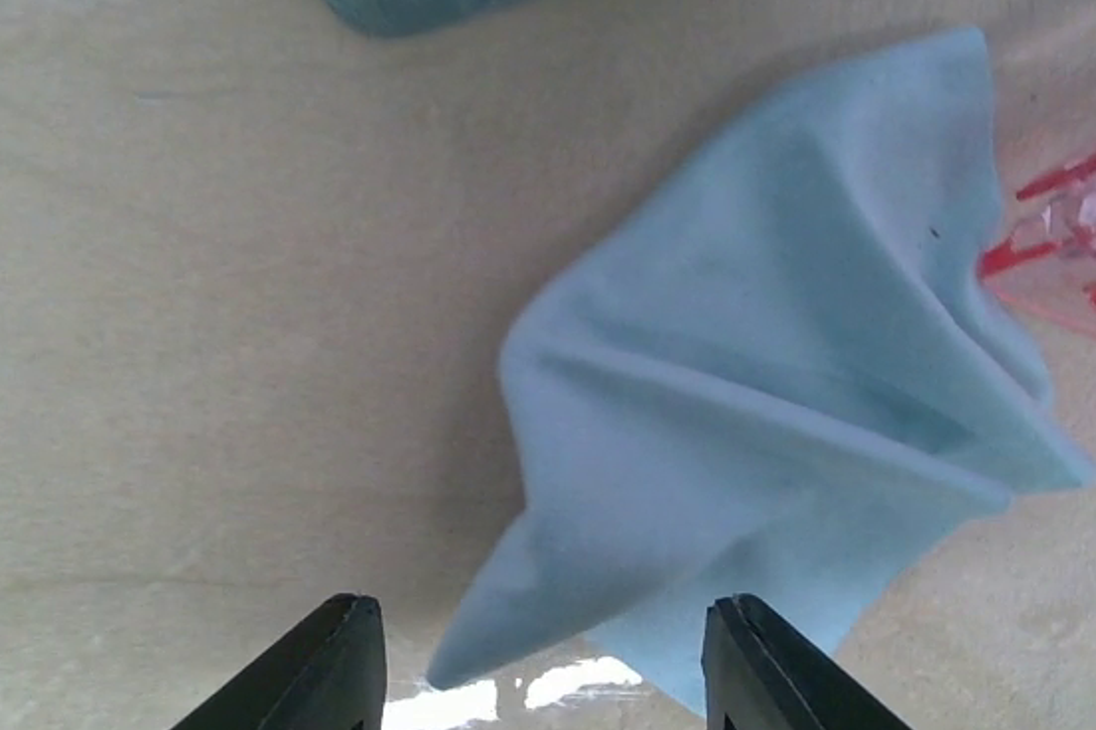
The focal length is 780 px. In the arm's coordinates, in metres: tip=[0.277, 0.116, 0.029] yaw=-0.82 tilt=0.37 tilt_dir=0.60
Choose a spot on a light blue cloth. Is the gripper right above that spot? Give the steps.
Light blue cloth: pixel (771, 387)
Spot straight below the gripper: (543, 628)
Error right in the image ~ 0.032 m
Error up in the image ~ 0.030 m
Image right, in the arm's axes = (cos(yaw), sin(yaw)) = (cos(-0.82), sin(-0.82)) = (0.682, -0.731)
Image up, in the arm's axes = (-sin(yaw), cos(yaw)) = (0.731, 0.682)
Move = error right * image right + error up * image up = 0.032 * (0.682, -0.731) + 0.030 * (0.731, 0.682) = (0.044, -0.003) m
New position = tip + move = (0.277, 0.116) + (0.044, -0.003) = (0.321, 0.113) m
Distance to move = sqrt(0.044**2 + (-0.003)**2) = 0.044 m
Lined up (within 0.02 m)? 0.044 >= 0.02, so no
